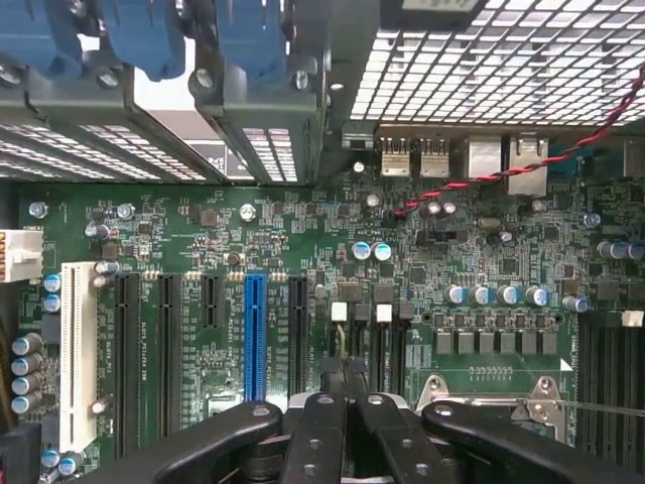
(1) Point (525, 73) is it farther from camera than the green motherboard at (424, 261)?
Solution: no
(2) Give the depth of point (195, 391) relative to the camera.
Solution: It's about 19.3 cm away.
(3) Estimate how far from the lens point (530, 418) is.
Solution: Somewhere near 19.5 cm.
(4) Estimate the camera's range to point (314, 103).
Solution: Estimated at 8.7 cm.
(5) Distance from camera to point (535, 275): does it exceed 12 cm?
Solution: yes
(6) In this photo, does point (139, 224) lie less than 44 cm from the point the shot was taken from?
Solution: yes
